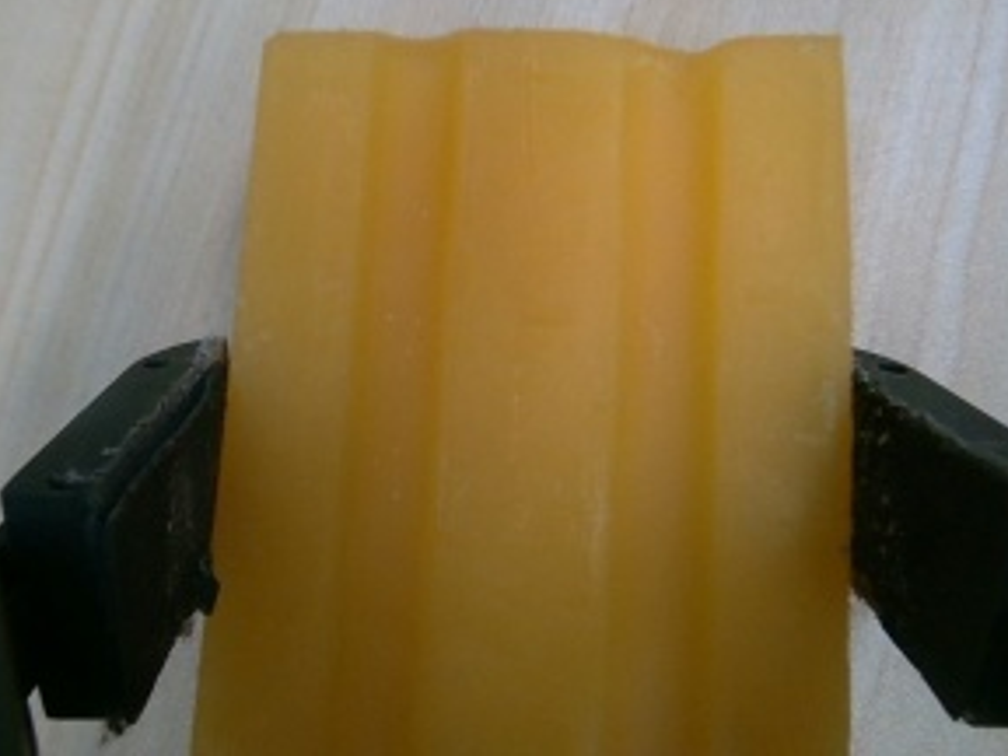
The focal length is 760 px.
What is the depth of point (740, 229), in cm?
7.9
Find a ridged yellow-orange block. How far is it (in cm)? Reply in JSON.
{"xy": [530, 547], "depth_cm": 7.4}
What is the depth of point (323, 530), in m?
0.077
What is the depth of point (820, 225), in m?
0.079
